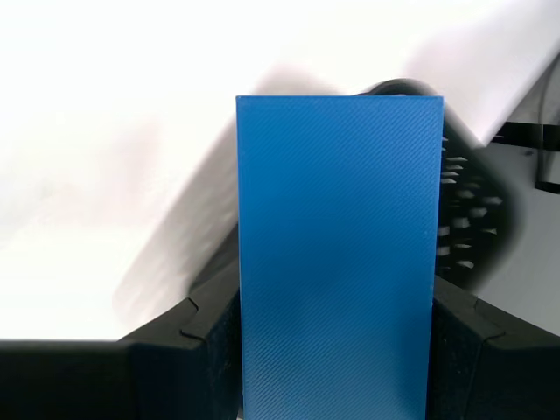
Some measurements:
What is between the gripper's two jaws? A blue block is between the gripper's two jaws.
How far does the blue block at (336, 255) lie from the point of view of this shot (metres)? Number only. 0.072
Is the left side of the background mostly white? Yes, the left side of the background is mostly white.
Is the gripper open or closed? Closed on an object
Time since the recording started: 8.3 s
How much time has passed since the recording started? 8.3 seconds have passed since the recording started.
